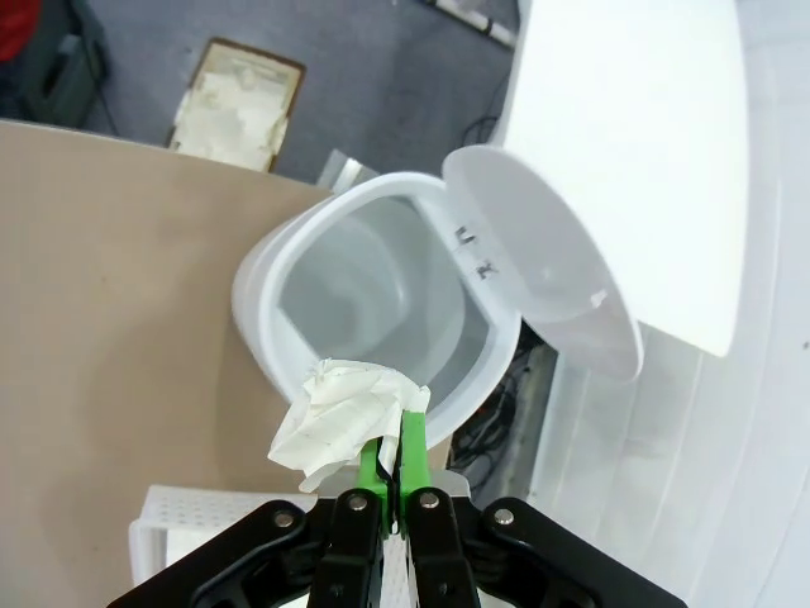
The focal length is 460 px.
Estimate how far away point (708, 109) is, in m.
0.604
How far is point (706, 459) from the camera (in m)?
1.012
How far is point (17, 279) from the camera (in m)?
0.236
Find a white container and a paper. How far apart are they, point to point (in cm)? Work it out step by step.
White container: at (439, 316), depth ≈ 32.0 cm
Paper: at (352, 402), depth ≈ 14.1 cm
Offset across the image ≈ 4.8 cm
Depth offset = 32.0 − 14.1 = 17.9 cm
Distance = √(offset across the image² + depth offset²) = √(4.8² + 17.9²) = 18.5 cm
